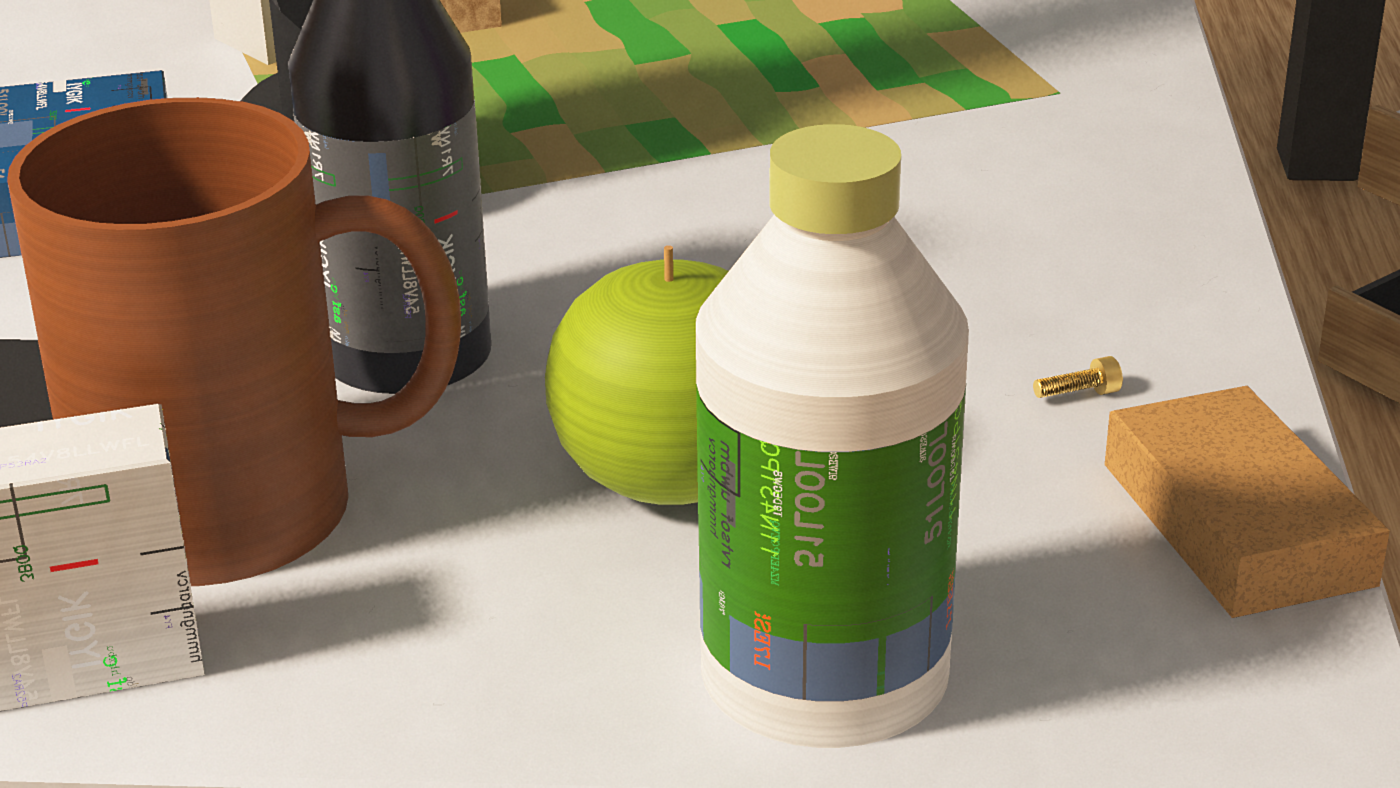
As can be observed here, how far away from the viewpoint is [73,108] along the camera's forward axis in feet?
2.741

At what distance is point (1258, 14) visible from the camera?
298.0 centimetres

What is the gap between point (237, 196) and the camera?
65.8 centimetres

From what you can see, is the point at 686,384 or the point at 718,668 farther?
the point at 686,384

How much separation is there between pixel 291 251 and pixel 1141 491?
0.815 feet

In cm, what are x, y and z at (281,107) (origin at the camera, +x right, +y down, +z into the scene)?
(-14.8, -10.1, 82.0)

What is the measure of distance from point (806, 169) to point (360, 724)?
0.614ft

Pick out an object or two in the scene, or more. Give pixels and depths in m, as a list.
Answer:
- box (1245, 501): 0.633 m
- bolt (1094, 377): 0.713 m

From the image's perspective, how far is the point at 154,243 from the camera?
583 millimetres

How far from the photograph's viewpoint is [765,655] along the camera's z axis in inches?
22.42

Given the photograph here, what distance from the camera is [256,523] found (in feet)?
2.085

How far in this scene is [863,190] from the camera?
0.517 metres

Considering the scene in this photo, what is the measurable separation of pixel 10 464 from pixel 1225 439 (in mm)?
332

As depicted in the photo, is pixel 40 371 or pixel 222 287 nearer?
pixel 222 287

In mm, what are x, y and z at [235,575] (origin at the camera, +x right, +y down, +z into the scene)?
(-129, 50, 641)

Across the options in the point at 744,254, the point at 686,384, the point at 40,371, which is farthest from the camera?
the point at 40,371

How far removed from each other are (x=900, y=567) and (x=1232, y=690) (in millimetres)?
104

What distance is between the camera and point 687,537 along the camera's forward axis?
0.657 metres
